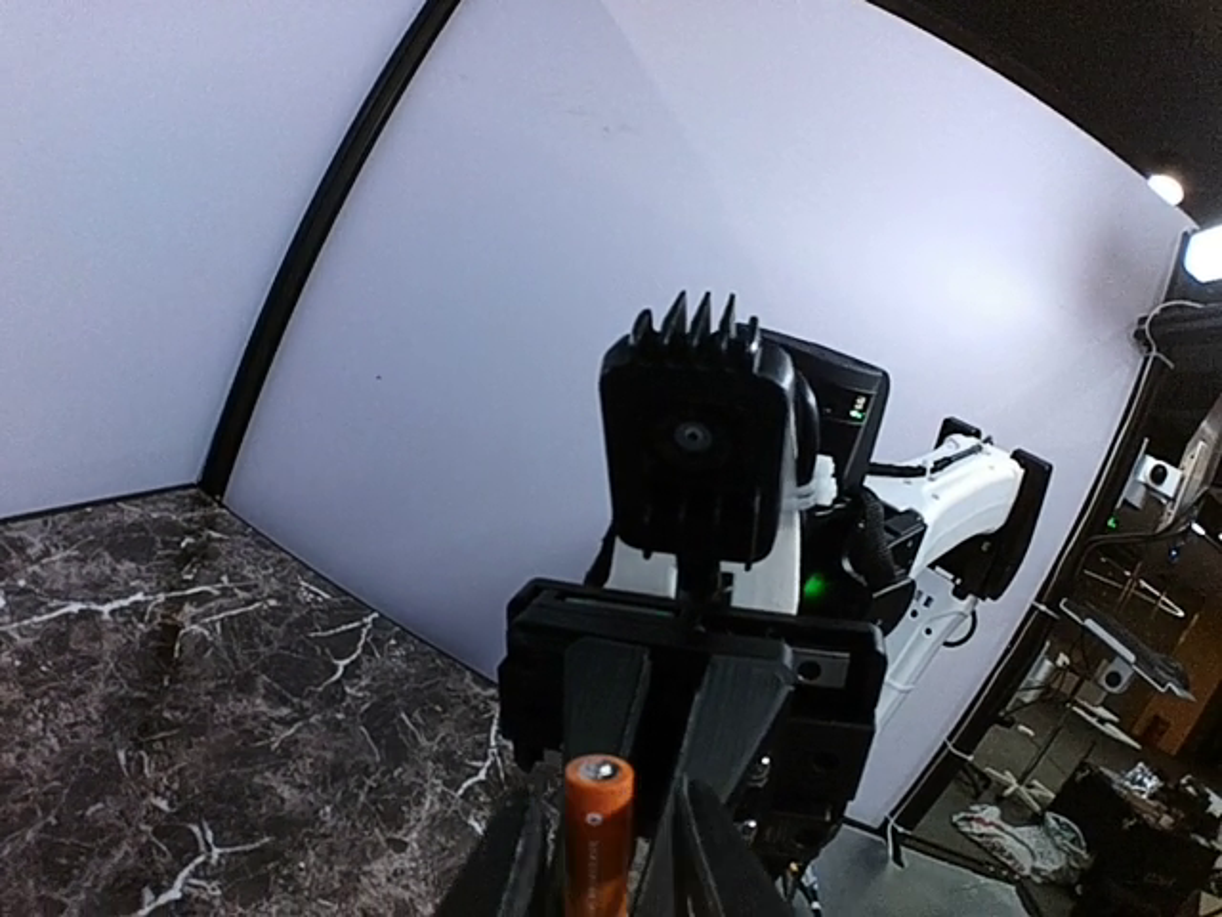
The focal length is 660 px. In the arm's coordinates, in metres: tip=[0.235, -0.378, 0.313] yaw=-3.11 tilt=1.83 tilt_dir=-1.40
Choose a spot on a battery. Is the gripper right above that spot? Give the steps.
Battery: at (600, 782)
Spot straight below the gripper: (610, 808)
Gap right in the picture ≈ -0.005 m
Gap up in the picture ≈ -0.004 m
Picture right, in the arm's axes = (cos(yaw), sin(yaw)) = (cos(-3.11), sin(-3.11)) = (-1.000, -0.032)
Picture up, in the arm's axes = (-sin(yaw), cos(yaw)) = (0.032, -1.000)
Move = gap right × picture right + gap up × picture up = -0.005 × (-1.000, -0.032) + (-0.004) × (0.032, -1.000) = (0.005, 0.004) m
Target = tip + move = (0.235, -0.378) + (0.005, 0.004) = (0.240, -0.374) m
Length of the move = √(0.005² + 0.004²) = 0.006 m
Lined up (within 0.02 m)? 0.006 < 0.02, so yes
